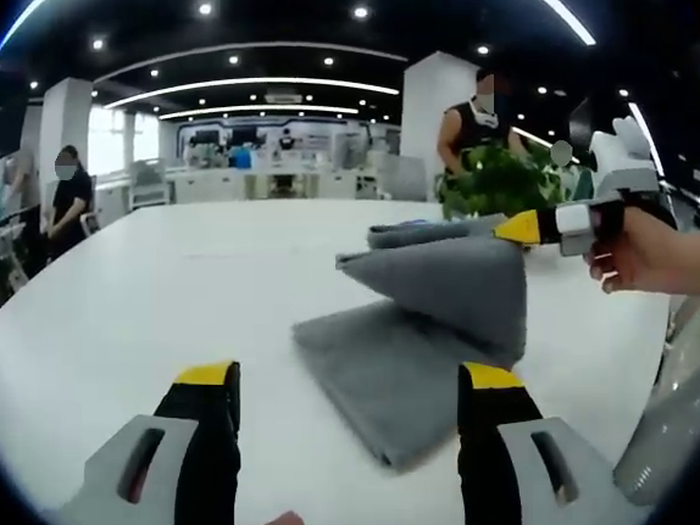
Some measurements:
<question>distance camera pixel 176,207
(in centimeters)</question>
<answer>Depth: 88.8 cm.</answer>
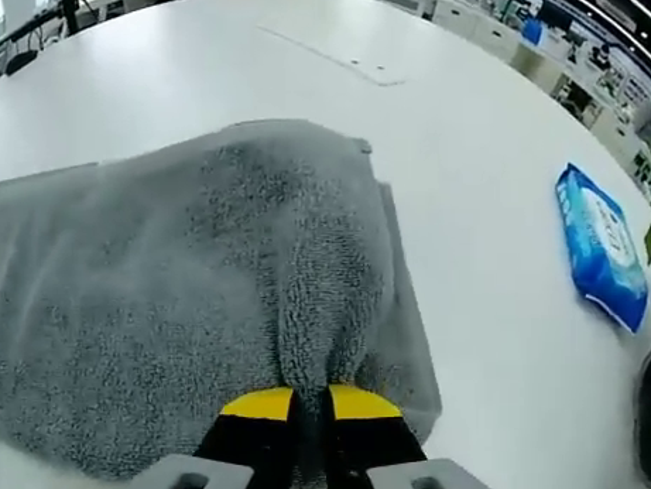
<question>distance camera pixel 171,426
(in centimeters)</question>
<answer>Depth: 8.8 cm.</answer>
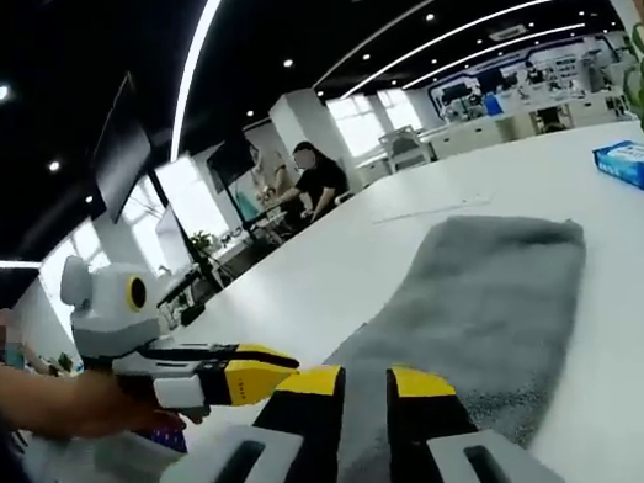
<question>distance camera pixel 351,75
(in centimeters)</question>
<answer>Depth: 436.7 cm.</answer>
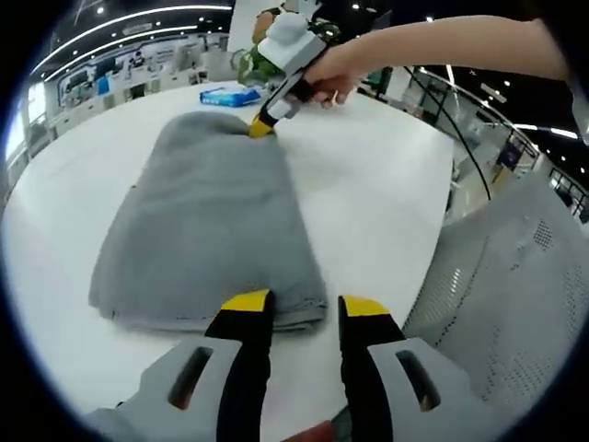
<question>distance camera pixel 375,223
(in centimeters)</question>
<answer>Depth: 21.0 cm.</answer>
